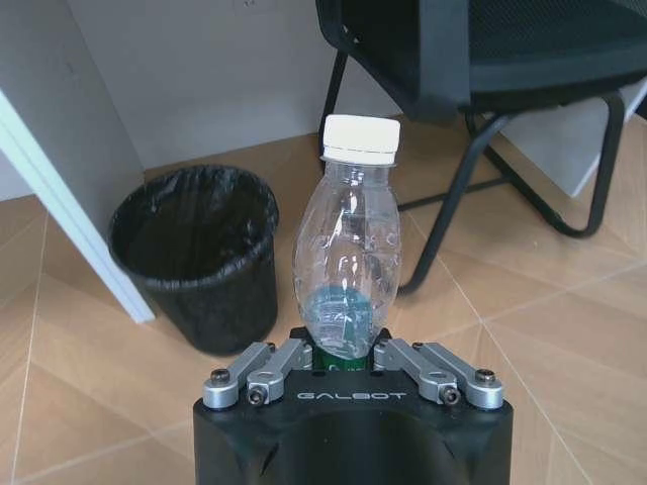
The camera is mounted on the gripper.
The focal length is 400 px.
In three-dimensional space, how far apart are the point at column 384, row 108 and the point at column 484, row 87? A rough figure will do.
Approx. 711 mm.
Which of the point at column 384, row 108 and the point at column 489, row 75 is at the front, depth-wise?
The point at column 489, row 75.
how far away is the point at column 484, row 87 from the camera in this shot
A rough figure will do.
Approx. 487 mm.
